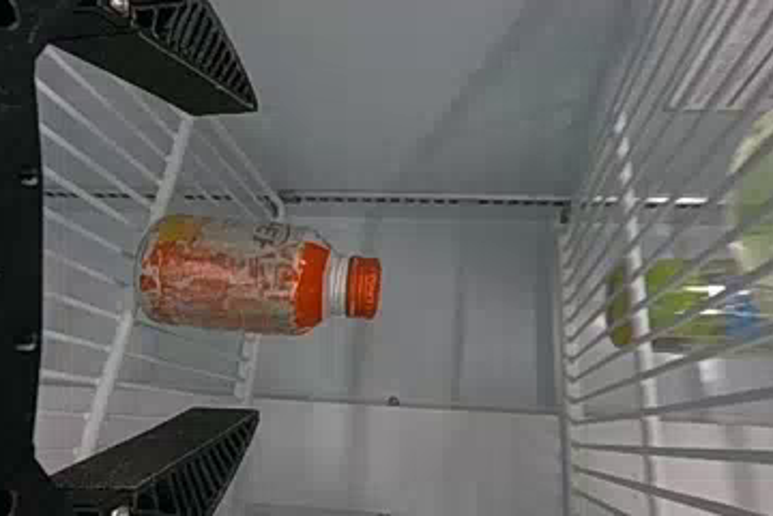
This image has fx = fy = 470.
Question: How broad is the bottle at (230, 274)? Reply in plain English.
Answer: The span of the bottle at (230, 274) from edge to edge is 60 mm.

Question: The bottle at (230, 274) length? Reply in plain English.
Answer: The actual length of the bottle at (230, 274) is close to 129 mm.

